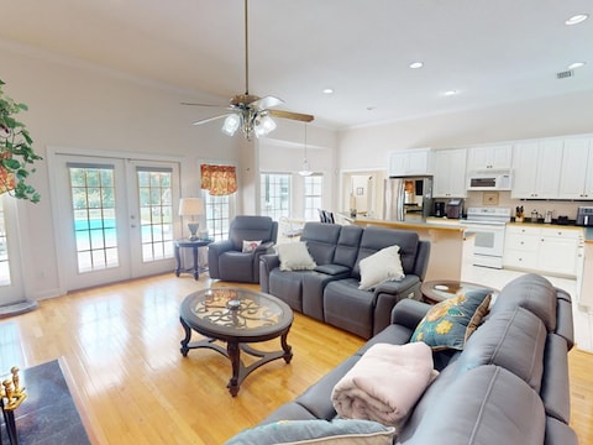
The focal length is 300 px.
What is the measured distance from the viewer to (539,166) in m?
5.22

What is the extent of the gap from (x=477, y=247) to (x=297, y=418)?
5545mm

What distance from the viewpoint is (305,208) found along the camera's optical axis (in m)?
8.17

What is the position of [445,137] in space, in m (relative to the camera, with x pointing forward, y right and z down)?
(6.20, 2.99, -1.71)

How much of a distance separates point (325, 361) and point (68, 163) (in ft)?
13.4

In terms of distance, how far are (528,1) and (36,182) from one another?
5492 mm

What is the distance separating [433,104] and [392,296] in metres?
4.45

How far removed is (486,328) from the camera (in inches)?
49.3

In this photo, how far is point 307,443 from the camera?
76 cm

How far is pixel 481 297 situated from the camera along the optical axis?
1.76 metres

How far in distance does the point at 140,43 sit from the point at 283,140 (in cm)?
336

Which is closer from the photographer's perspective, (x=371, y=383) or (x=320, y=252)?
(x=371, y=383)

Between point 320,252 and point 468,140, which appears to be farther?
point 468,140

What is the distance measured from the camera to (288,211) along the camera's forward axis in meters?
8.04

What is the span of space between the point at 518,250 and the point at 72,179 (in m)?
7.04

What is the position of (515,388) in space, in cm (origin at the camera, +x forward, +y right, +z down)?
(84, 60, 45)

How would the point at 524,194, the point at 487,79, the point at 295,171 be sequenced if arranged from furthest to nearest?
the point at 295,171
the point at 524,194
the point at 487,79

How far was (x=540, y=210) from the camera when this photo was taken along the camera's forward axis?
5482mm

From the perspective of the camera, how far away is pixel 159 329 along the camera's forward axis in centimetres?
310

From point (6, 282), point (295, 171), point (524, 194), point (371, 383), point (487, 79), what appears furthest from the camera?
point (295, 171)

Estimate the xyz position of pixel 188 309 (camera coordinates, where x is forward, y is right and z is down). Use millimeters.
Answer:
(2505, -908, 728)

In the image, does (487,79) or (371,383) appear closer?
(371,383)

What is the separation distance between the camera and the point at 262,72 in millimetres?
4109
